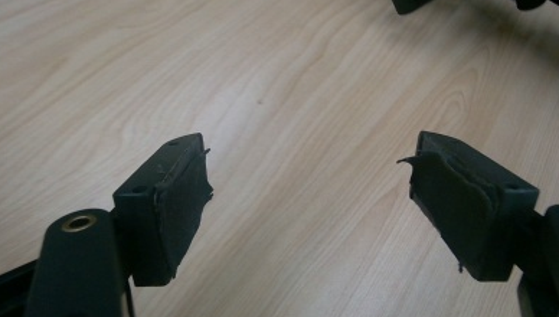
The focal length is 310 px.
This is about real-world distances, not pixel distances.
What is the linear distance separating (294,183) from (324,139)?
4.2 cm

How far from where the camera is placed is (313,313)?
170mm

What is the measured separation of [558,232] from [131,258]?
0.09 metres

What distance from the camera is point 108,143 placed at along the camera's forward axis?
0.645ft

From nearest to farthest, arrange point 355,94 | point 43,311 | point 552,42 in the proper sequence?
point 43,311 → point 355,94 → point 552,42

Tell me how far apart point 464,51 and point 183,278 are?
30.8 cm

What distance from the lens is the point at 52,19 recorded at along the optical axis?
233 mm

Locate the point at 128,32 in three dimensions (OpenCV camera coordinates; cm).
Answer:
(-11.3, -9.5, 23.9)

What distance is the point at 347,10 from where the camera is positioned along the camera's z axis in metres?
0.29

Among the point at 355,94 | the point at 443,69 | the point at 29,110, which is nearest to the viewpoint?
the point at 29,110

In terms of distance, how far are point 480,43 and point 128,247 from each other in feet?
1.15

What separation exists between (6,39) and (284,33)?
197mm

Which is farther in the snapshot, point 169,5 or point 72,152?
point 169,5

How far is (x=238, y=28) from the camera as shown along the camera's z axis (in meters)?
0.26

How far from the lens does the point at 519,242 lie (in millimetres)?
71

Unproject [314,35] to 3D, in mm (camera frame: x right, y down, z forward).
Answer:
(30, -106, 268)

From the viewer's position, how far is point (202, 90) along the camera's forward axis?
22.5 centimetres

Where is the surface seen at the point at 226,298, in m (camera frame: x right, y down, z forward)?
(-0.028, 0.075, 0.167)

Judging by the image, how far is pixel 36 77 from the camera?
21.0 centimetres

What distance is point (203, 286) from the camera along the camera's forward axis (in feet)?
0.55

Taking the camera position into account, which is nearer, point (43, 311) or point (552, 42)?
point (43, 311)

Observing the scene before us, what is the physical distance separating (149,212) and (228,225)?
0.378 ft

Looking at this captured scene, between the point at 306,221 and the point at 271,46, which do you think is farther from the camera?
the point at 271,46
